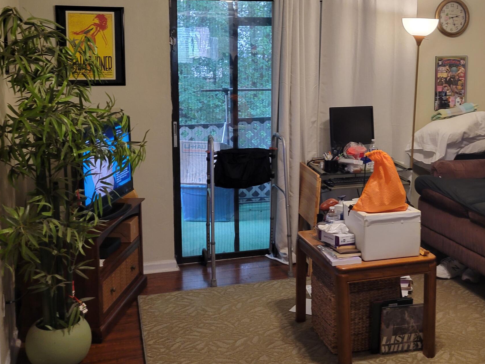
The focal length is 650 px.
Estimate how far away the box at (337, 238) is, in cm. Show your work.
Edge pixels: (319, 237), (355, 241)
True span ≈ 18.3 cm
Span in the image = √((355 − 319)² + (241 − 237)²) = 36 px
Distance from the camera = focal length × true span ÷ span in the image = 650 × 18.3 ÷ 36 = 330.4 cm
